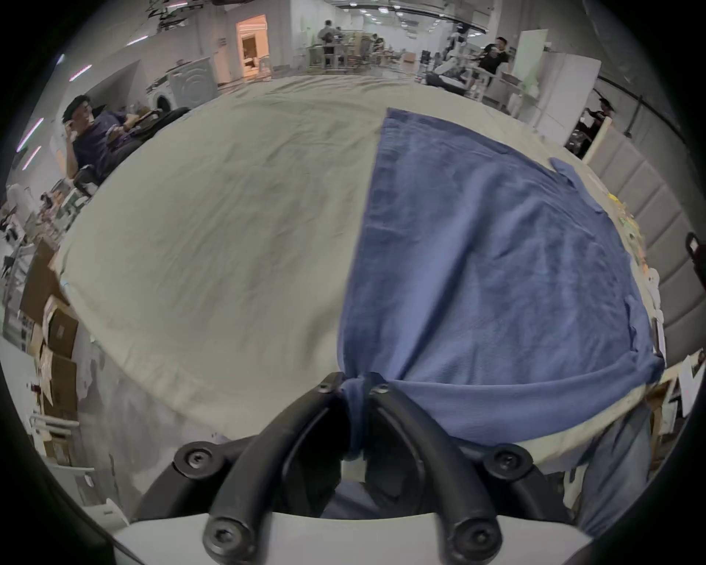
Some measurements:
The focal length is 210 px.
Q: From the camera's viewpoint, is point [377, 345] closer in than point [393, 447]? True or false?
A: false
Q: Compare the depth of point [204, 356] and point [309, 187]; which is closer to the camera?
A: point [204, 356]
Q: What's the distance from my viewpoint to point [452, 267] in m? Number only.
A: 0.146
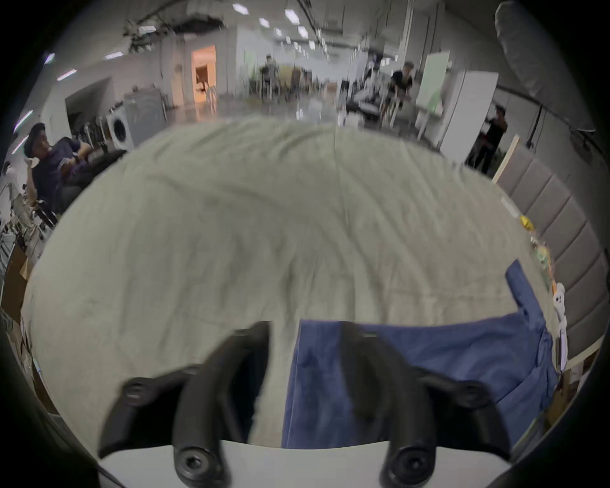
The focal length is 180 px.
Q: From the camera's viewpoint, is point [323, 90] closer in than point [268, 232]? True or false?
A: false
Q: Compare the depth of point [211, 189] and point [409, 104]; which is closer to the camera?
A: point [211, 189]
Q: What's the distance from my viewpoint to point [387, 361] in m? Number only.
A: 0.062
